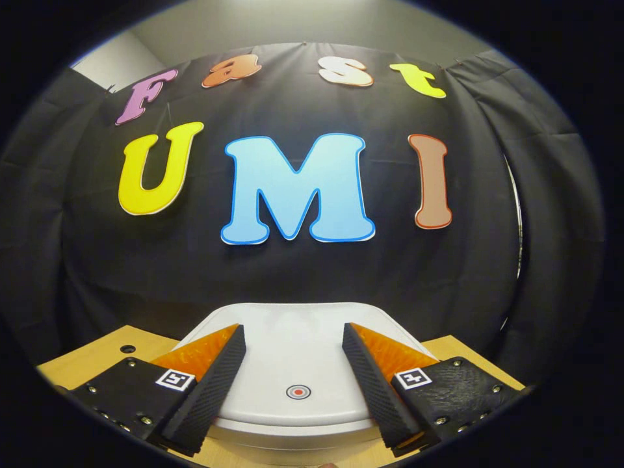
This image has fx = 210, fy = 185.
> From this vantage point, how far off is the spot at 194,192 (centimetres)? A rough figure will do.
~44 cm
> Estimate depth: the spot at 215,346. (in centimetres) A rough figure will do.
~10 cm
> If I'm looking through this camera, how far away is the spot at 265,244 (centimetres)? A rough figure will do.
~45 cm
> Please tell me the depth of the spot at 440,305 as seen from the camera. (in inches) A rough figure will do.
~21 in
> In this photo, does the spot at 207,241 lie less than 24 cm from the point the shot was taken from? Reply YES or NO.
NO
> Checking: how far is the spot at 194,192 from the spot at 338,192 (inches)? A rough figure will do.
~14 in
